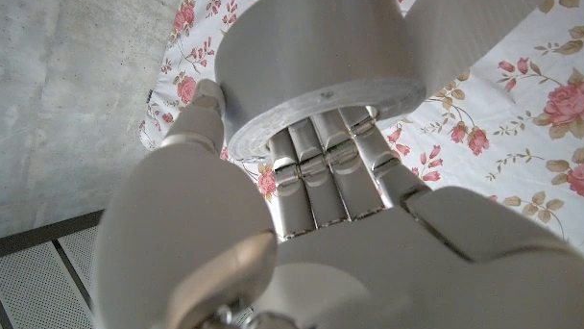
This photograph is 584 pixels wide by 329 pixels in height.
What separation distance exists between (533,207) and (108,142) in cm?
132.9

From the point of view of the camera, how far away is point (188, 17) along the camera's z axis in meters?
0.65

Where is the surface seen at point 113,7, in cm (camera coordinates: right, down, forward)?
(-53.4, -43.2, 65.4)

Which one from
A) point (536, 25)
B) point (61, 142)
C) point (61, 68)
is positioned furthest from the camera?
point (61, 142)

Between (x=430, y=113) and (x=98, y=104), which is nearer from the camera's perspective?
(x=430, y=113)

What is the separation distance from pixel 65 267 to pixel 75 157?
0.42m

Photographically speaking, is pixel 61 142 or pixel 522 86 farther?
pixel 61 142

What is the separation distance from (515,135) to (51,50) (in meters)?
1.14

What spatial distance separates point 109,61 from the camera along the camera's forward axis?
72.4cm

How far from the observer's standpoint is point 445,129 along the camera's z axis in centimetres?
44.2

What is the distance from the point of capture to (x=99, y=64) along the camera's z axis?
710 mm

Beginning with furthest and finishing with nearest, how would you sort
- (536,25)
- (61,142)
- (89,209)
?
1. (89,209)
2. (61,142)
3. (536,25)

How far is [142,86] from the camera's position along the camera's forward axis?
85.3 centimetres

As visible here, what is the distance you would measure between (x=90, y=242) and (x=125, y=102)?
2.009 feet

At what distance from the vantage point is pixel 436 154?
45.1 centimetres

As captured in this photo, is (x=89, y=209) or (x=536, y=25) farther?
(x=89, y=209)

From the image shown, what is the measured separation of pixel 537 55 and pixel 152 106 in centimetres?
98.8

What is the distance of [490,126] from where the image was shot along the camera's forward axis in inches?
16.38

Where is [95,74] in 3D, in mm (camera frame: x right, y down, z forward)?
(-655, -274, 719)

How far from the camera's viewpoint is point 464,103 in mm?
425

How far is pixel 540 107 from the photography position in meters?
0.39

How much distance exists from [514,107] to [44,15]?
3.590 ft

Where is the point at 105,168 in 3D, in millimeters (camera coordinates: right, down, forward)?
(-835, 19, 950)
